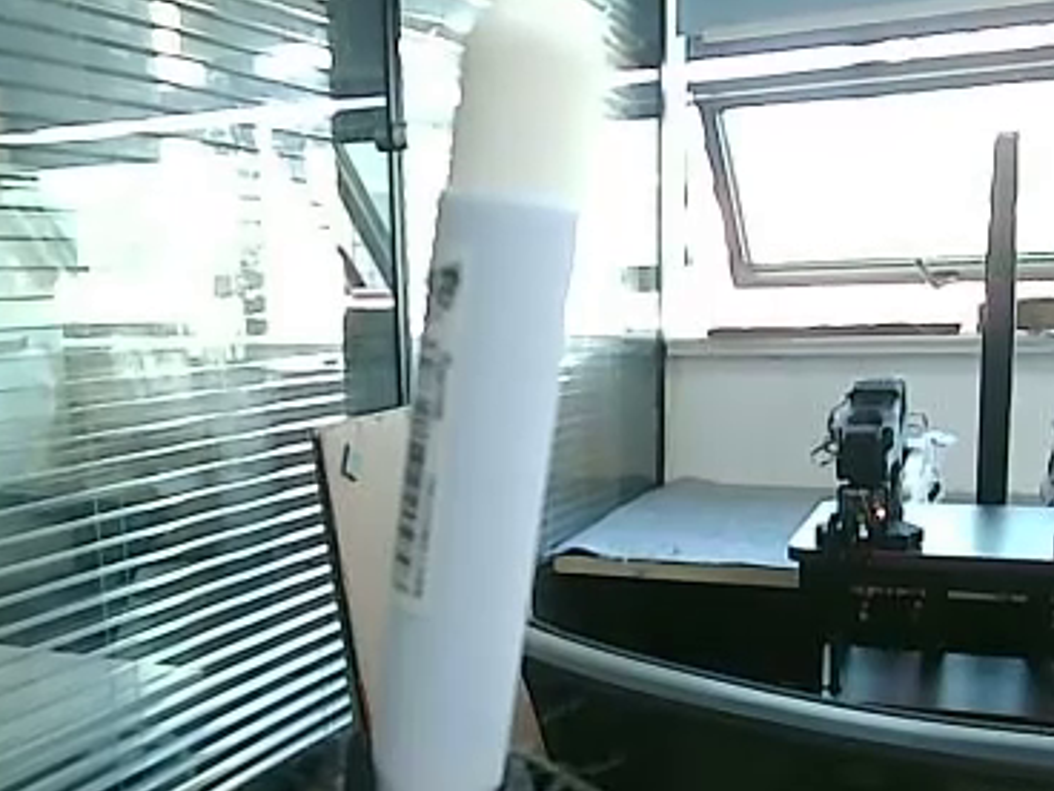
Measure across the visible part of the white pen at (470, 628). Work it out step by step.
Real size: about 1.3 cm
Edges: (391, 616), (521, 636)
Size in the image = sqrt((521 - 391)^2 + (636 - 616)^2) = 132 px
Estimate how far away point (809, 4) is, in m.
1.731
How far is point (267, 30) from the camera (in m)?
1.160
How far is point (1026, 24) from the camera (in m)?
1.668
